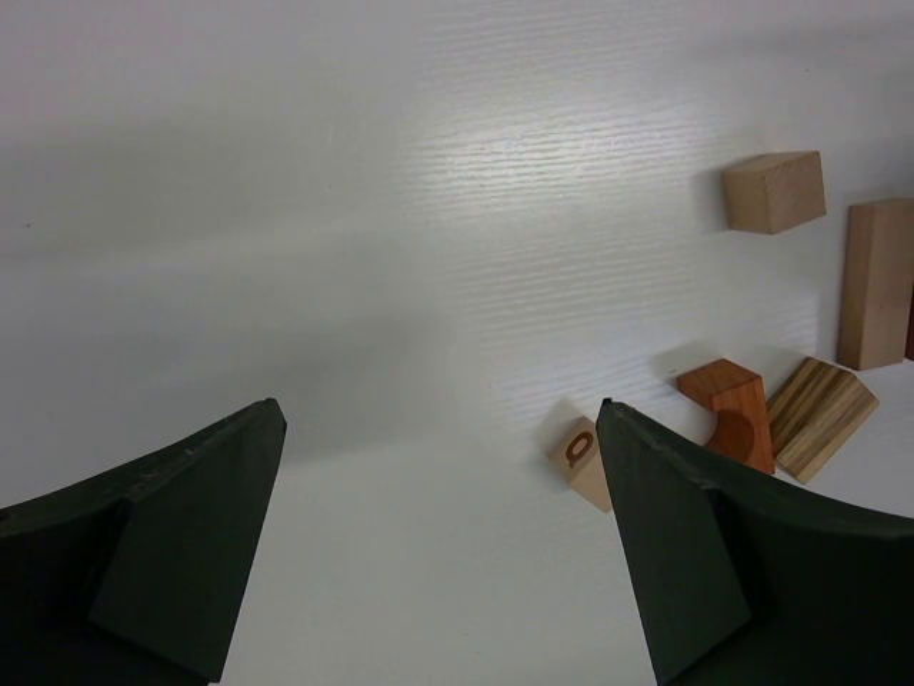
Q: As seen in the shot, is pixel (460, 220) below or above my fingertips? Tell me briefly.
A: Pixel (460, 220) appears above the fingertips in the shot.
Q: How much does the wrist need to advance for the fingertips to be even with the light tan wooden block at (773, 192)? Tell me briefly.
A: 13 centimetres in the pointing direction.
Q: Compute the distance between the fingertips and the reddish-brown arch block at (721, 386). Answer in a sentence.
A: Distance is 19 centimetres.
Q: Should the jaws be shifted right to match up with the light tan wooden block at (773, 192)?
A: Yes
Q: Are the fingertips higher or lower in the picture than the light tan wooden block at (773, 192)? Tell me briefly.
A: In the picture, the fingertips appear lower than the light tan wooden block at (773, 192).
